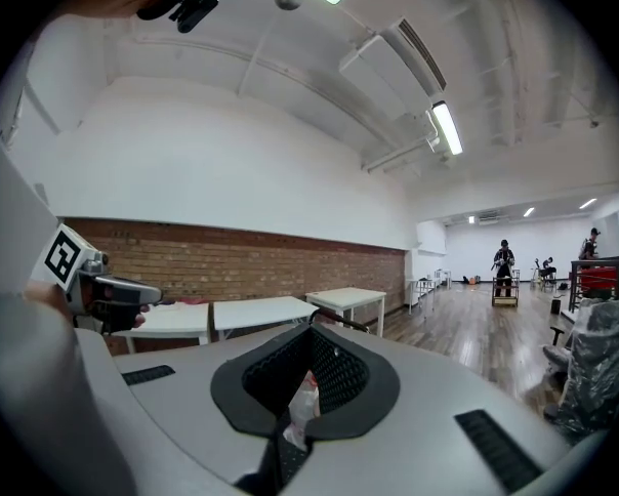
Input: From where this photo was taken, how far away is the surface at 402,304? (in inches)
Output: 128.8 in, roughly.
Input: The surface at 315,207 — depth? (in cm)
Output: The camera is 181.0 cm from the surface at 315,207.
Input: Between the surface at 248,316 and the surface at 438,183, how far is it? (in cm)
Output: Close to 429.2 cm.
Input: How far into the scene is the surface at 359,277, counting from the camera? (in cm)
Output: Around 237.3 cm.
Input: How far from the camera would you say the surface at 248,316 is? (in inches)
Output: I'd say 39.2 in.
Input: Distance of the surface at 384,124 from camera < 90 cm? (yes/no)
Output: No
